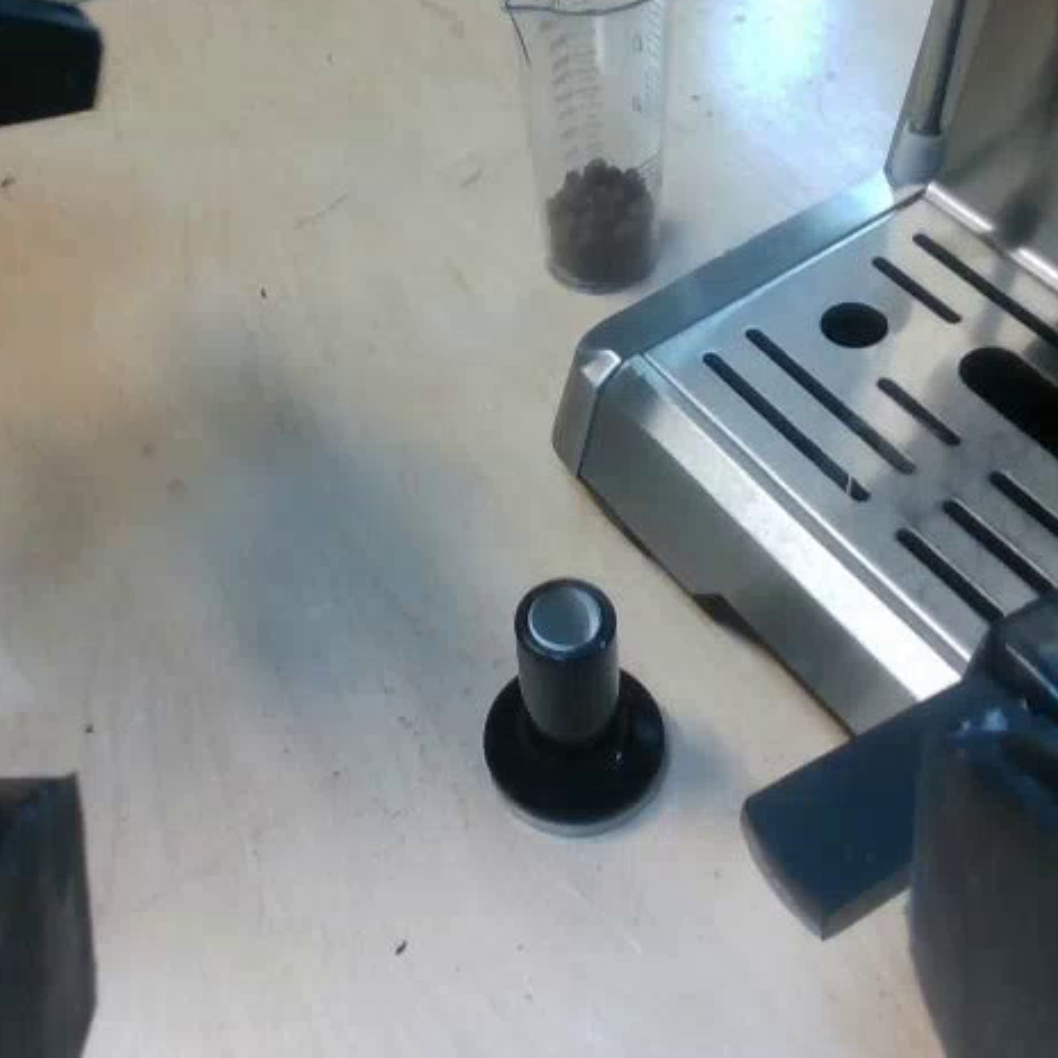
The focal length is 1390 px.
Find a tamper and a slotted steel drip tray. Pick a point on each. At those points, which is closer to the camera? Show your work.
Tamper: pixel (574, 706), depth ≈ 34.7 cm
Slotted steel drip tray: pixel (799, 397), depth ≈ 38.5 cm
Depths: 34.7 < 38.5
Closer to the camera: tamper
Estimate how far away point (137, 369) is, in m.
0.497
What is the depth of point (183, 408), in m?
0.483
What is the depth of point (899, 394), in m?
0.383
